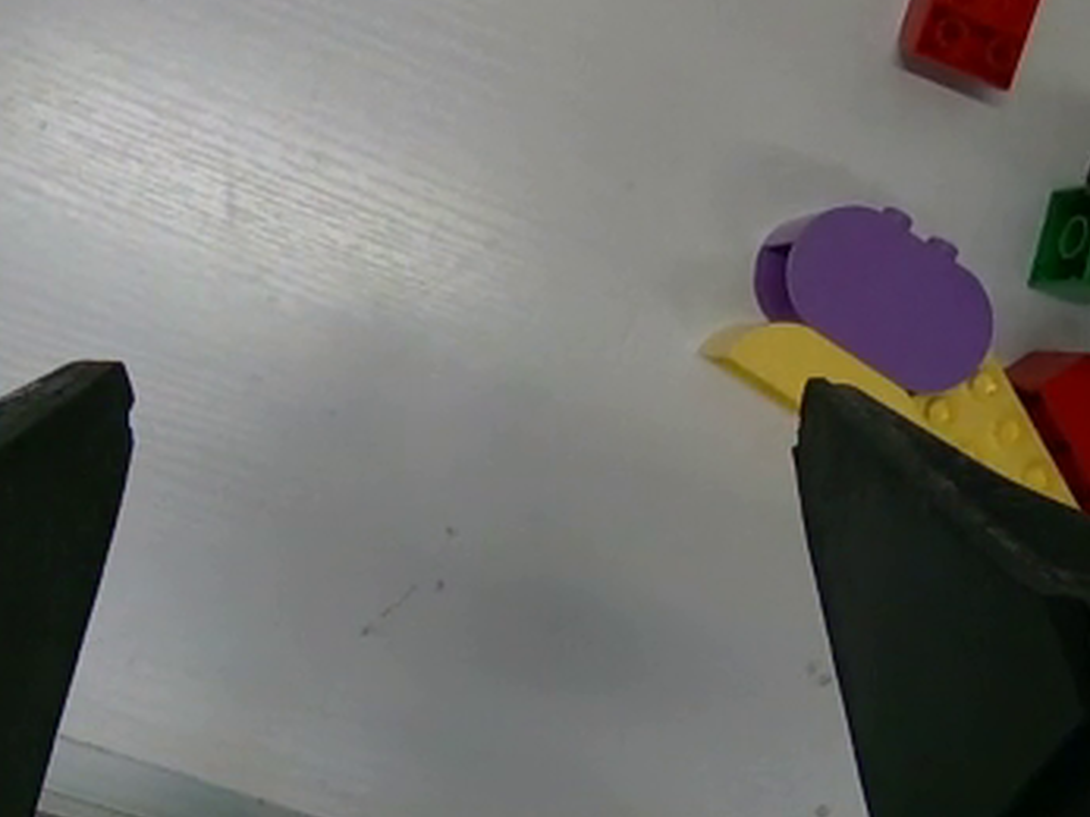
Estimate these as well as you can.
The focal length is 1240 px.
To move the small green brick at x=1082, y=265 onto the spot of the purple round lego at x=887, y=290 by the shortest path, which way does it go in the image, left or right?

Left

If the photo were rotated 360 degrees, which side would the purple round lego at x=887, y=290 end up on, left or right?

Right

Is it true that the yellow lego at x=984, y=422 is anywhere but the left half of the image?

Yes

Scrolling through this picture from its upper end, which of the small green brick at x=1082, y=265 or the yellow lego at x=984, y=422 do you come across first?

The small green brick

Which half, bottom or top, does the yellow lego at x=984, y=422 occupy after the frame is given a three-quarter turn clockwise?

Top

